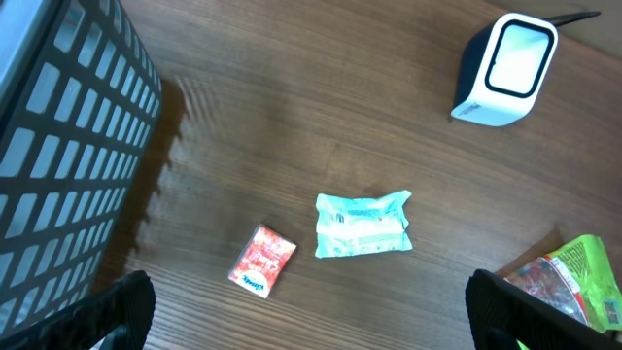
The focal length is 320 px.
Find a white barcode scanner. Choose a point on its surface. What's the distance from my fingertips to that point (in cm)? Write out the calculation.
Where the fingertips would meet: at (308, 287), depth ≈ 9.5 cm
White barcode scanner: at (510, 49), depth ≈ 38.3 cm
Forward = object depth − fingertip depth = 38.3 − 9.5 = 28.8 cm
Right of the fingertips ≈ 24.4 cm
Down from the fingertips ≈ -18.9 cm
Straight-line distance = √(forward² + right² + down²) = √(28.8² + 24.4² + (-18.9)²) = 42.2 cm
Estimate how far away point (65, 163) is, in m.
0.211
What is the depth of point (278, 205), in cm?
40.9
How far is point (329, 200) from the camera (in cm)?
39.1
